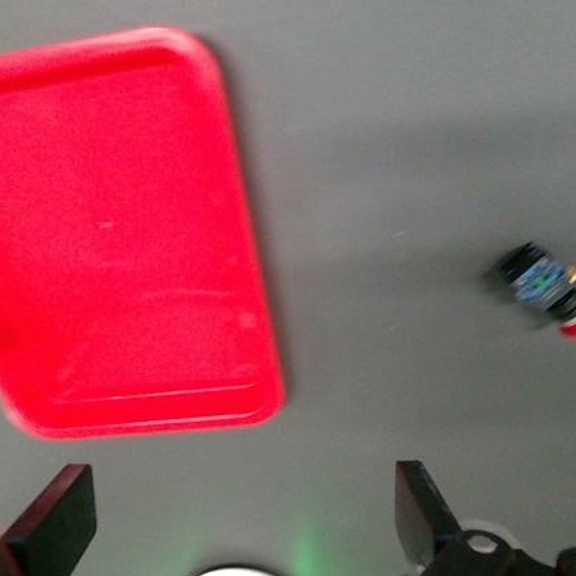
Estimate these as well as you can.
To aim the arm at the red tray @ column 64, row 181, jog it 0.161 m to the left and 0.135 m up.
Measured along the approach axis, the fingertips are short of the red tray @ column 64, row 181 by 0.256 m.
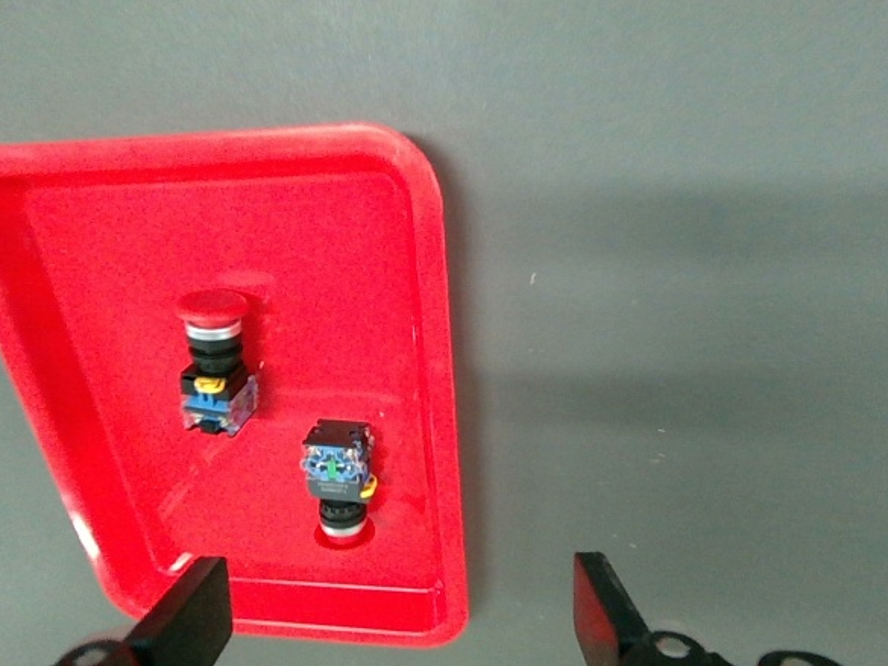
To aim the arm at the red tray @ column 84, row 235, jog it 0.192 m to the left and 0.123 m up.
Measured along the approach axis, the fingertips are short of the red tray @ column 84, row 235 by 0.177 m.
